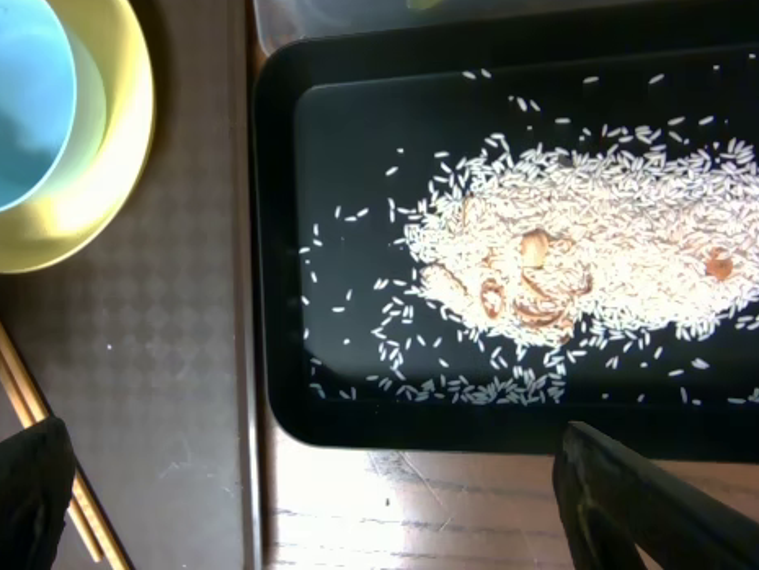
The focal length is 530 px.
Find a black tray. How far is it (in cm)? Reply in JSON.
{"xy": [364, 95], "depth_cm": 26.9}
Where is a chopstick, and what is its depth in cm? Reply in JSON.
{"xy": [26, 400], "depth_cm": 32.3}
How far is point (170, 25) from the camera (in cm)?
28.6
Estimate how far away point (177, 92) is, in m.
0.29
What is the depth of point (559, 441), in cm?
24.5
